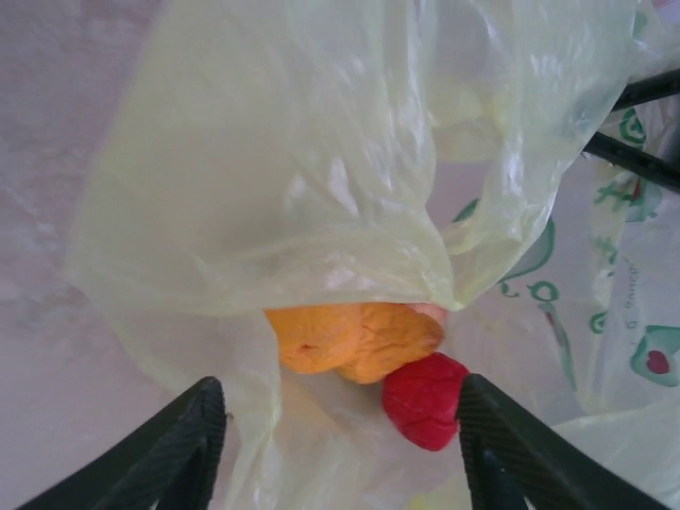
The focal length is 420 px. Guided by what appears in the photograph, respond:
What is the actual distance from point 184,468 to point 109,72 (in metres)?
0.246

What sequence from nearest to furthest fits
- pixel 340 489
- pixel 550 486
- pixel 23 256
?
pixel 550 486
pixel 23 256
pixel 340 489

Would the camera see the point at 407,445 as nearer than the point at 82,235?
No

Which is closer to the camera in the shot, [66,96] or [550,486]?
[550,486]

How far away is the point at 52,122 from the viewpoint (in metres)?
0.221

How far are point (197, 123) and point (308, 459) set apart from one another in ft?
0.786

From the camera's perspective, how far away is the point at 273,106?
0.276 m

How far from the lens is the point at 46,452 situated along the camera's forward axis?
0.636ft

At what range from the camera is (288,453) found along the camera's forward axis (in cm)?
27.4

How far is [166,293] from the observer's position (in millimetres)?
251

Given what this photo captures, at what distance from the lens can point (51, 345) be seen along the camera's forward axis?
20.3 cm

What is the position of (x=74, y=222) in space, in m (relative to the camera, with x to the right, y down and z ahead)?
(-0.139, -0.016, 0.219)

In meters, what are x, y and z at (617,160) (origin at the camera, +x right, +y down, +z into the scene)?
(0.143, -0.046, 0.207)

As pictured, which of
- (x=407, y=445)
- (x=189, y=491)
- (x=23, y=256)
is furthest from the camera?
(x=407, y=445)

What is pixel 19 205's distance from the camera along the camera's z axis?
0.205 meters

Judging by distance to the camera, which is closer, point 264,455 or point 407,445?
point 264,455

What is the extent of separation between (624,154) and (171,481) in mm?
235

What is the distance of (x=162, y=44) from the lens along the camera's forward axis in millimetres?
270

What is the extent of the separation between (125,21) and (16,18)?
5.8 centimetres

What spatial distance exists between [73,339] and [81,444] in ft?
0.170

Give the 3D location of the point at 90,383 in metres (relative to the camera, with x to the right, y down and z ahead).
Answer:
(-0.126, 0.067, 0.210)

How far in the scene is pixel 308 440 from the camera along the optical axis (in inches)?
11.28

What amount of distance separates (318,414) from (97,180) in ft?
0.684
